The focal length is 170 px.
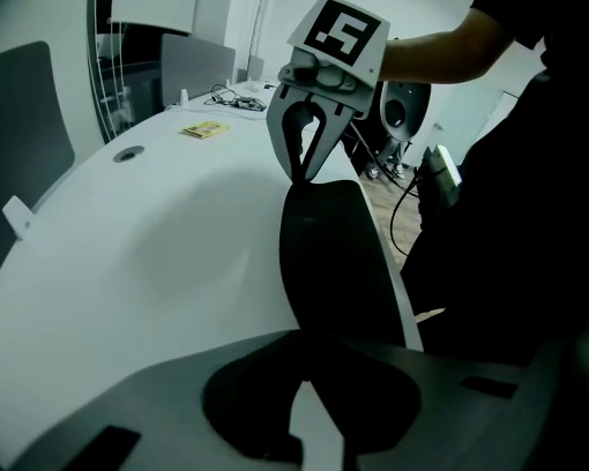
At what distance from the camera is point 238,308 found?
0.142 meters

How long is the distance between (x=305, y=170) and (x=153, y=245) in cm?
18.8

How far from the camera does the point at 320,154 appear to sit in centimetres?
18.5

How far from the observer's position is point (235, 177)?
263 millimetres

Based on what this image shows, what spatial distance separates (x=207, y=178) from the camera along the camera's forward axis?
9.76 inches

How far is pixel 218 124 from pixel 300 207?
357 millimetres

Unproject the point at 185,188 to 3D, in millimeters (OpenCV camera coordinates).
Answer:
(-155, -67, 224)

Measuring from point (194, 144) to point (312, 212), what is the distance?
28.6 cm

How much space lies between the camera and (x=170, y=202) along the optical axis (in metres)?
0.202

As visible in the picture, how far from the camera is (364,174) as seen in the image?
221.3cm

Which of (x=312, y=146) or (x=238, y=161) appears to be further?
(x=238, y=161)

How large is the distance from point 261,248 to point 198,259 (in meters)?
0.067

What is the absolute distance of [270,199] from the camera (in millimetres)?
246

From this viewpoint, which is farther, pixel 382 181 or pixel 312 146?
pixel 382 181

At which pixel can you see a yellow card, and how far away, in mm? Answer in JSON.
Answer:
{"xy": [202, 128], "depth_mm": 357}

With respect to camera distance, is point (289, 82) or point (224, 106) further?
point (224, 106)

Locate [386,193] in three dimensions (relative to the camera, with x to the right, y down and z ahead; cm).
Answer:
(116.5, -55.0, 203.9)

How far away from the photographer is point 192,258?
0.533 ft
